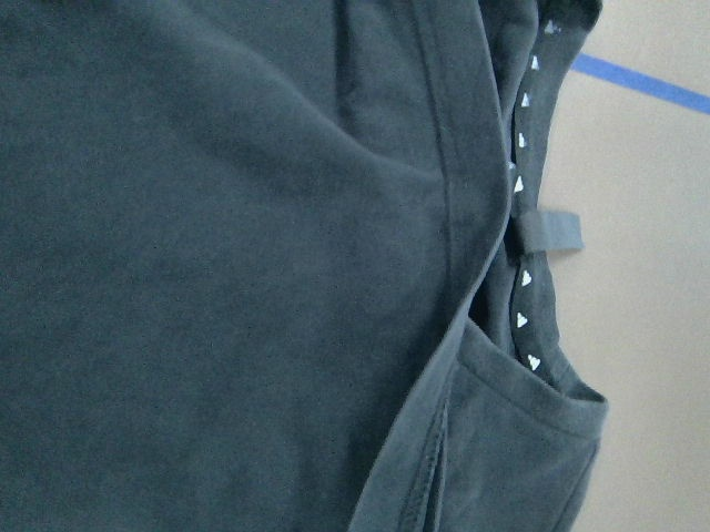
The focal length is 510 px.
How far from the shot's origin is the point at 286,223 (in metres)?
0.176

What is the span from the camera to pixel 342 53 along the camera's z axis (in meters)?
0.187

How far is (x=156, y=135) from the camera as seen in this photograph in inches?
6.49

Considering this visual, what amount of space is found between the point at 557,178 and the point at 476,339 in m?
0.090

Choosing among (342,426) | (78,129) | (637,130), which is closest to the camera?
(78,129)

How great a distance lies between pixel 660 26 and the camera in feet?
0.883

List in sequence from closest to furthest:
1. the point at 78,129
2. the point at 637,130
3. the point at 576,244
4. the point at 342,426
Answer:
1. the point at 78,129
2. the point at 342,426
3. the point at 576,244
4. the point at 637,130

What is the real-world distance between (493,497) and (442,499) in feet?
0.084

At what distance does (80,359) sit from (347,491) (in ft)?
0.325

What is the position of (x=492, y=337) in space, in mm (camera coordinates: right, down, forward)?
(55, 30, 208)

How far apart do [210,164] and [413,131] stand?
7.5 cm

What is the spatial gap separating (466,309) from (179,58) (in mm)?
132

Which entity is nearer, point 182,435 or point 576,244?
point 182,435

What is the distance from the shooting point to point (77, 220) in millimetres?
156

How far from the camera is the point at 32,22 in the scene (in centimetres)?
15.4

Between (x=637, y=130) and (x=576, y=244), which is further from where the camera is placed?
(x=637, y=130)

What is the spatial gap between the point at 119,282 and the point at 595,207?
20.8 centimetres

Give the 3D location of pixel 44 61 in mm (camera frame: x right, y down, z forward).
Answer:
(-94, -61, 155)

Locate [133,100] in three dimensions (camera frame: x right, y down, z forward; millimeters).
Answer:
(-71, -52, 163)

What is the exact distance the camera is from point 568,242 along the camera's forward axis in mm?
221

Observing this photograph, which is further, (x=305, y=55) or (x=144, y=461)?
(x=305, y=55)

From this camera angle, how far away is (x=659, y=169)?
262 mm

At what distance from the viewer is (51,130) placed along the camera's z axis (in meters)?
0.154
